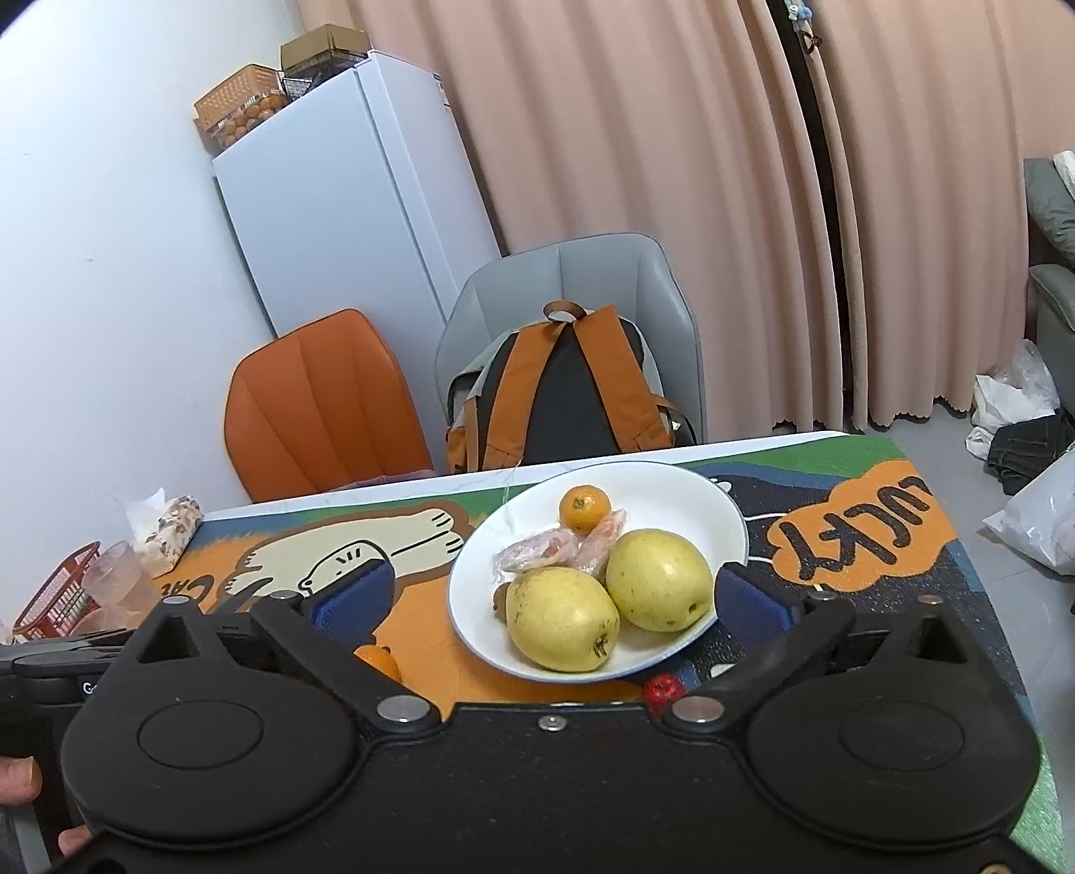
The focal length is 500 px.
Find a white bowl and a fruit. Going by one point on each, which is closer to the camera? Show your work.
White bowl: at (658, 496), depth ≈ 37.7 cm
Fruit: at (658, 581), depth ≈ 26.3 cm
Depths: 26.3 < 37.7
Closer: fruit
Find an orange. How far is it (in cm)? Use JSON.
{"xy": [584, 505], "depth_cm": 37.5}
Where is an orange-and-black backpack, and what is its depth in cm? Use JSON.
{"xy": [569, 386], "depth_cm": 72.9}
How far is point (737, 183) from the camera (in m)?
1.201
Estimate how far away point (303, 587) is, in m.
0.447
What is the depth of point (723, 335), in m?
1.436
